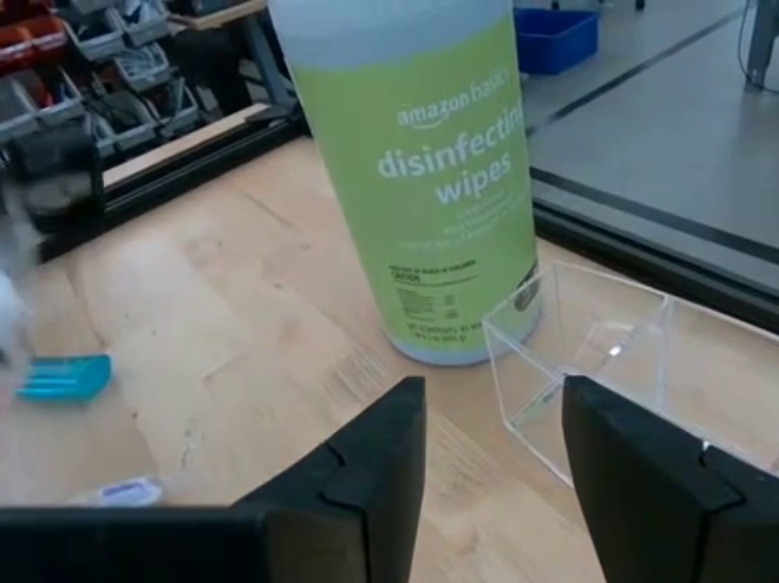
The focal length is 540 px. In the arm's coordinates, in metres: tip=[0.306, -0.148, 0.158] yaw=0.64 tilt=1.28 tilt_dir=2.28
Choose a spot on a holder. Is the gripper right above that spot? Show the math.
Holder: pixel (691, 394)
Where the gripper would land: below the picture
Gap right in the picture ≈ 0.089 m
Gap up in the picture ≈ 0.123 m
Picture right, in the arm's axes = (cos(yaw), sin(yaw)) = (cos(0.64), sin(0.64)) = (0.802, 0.597)
Picture up, in the arm's axes = (-sin(yaw), cos(yaw)) = (-0.597, 0.802)
Move = gap right × picture right + gap up × picture up = 0.089 × (0.802, 0.597) + 0.123 × (-0.597, 0.802) = (-0.002, 0.152) m
Goal = tip + move = (0.306, -0.148) + (-0.002, 0.152) = (0.304, 0.004) m
Distance to move = √((-0.002)² + 0.152²) = 0.152 m
Lined up (within 0.02 m)? 0.152 ≥ 0.02, so no
